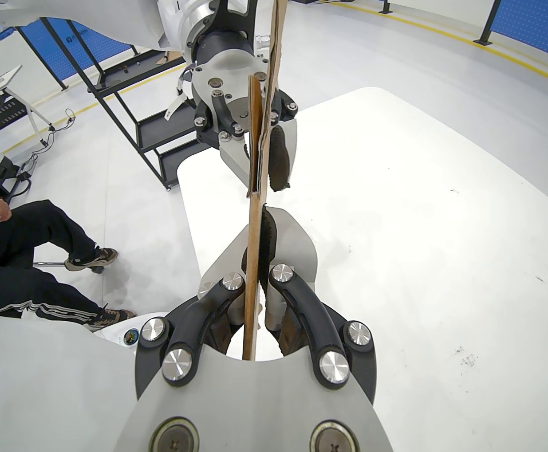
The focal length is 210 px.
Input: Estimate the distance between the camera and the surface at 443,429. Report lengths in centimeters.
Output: 22.1 cm.
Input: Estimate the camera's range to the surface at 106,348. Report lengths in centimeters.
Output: 24.8 cm.
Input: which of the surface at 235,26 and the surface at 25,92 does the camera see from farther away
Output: The surface at 25,92.
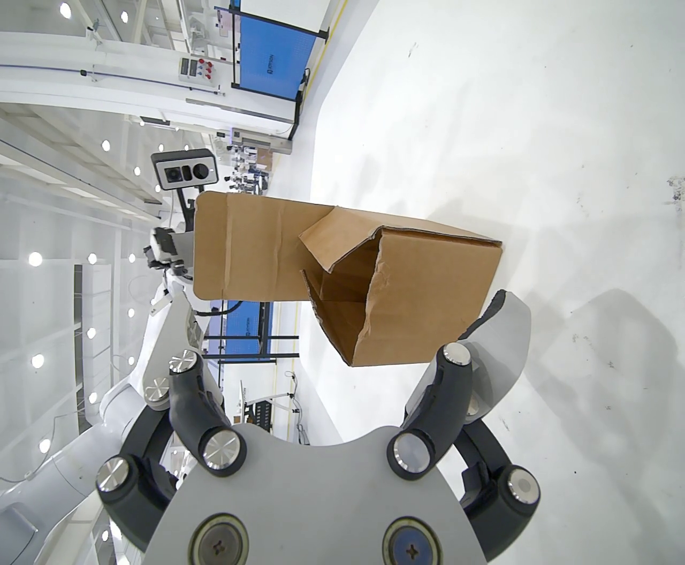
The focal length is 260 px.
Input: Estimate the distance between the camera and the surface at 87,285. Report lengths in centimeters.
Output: 416.6 cm.
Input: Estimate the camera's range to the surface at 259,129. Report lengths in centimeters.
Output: 386.4 cm.
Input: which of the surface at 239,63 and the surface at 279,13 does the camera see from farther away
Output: The surface at 239,63.
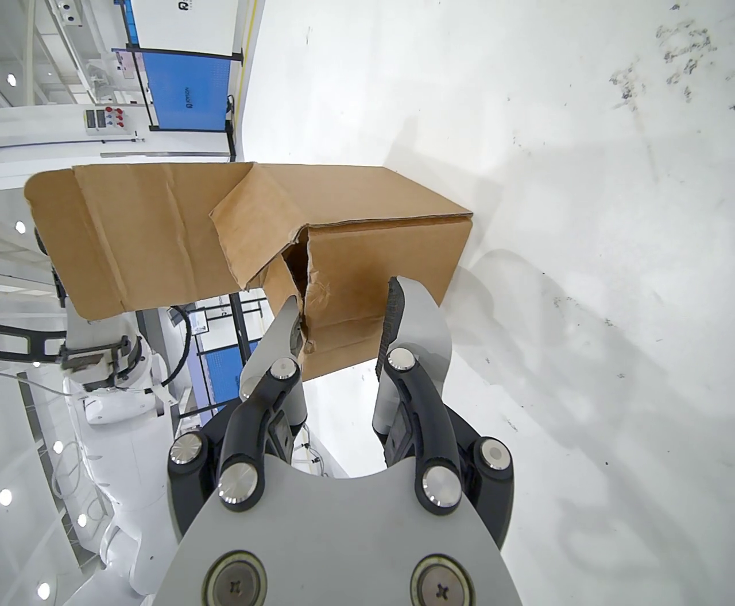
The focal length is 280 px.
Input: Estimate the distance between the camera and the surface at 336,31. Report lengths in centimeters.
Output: 18.6 cm.
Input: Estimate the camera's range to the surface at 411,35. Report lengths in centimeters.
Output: 12.9 cm.
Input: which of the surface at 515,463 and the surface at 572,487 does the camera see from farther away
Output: The surface at 515,463.
